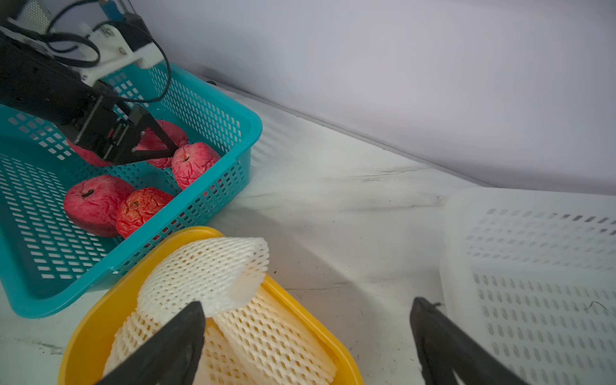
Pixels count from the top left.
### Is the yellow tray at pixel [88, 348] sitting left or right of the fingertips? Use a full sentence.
With respect to the fingers, the yellow tray at pixel [88, 348] is located on the left.

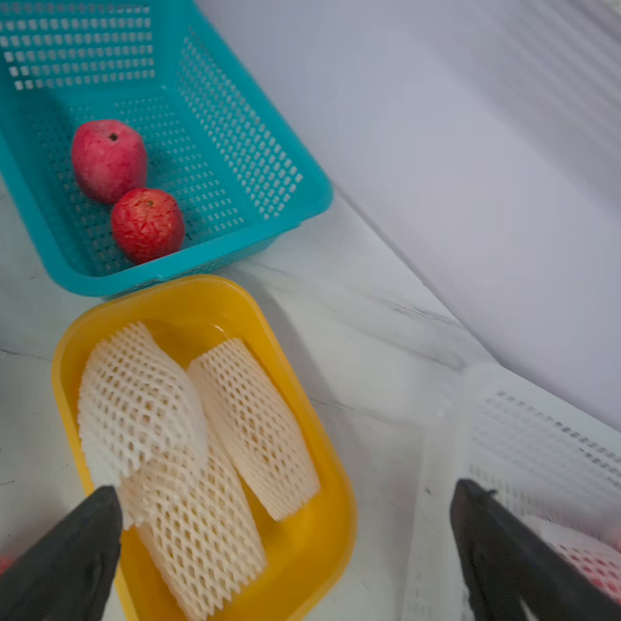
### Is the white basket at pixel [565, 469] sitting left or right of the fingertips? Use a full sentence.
With respect to the fingers, the white basket at pixel [565, 469] is located on the right.

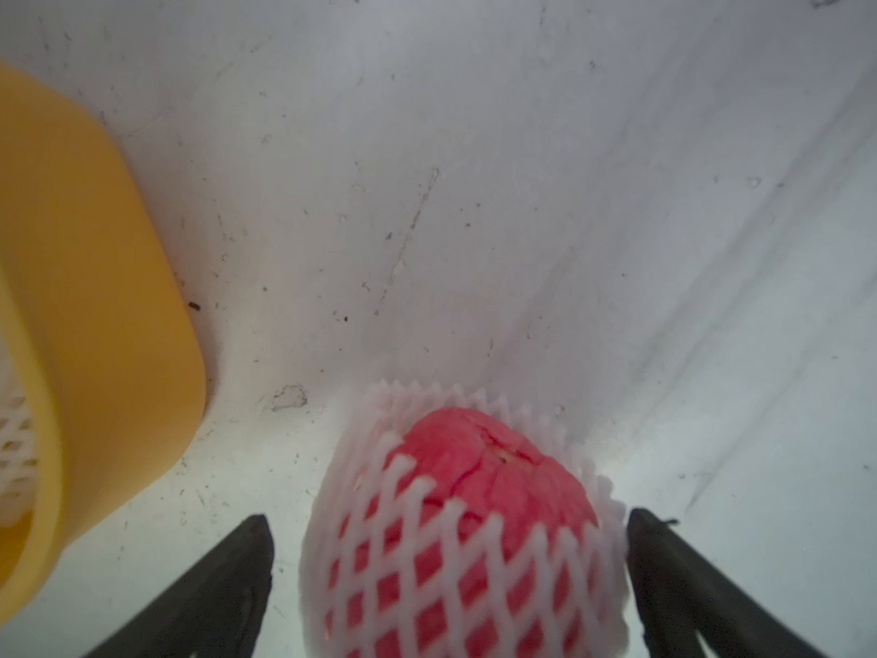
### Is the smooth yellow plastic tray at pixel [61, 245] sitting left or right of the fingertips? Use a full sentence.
With respect to the fingers, the smooth yellow plastic tray at pixel [61, 245] is located on the left.

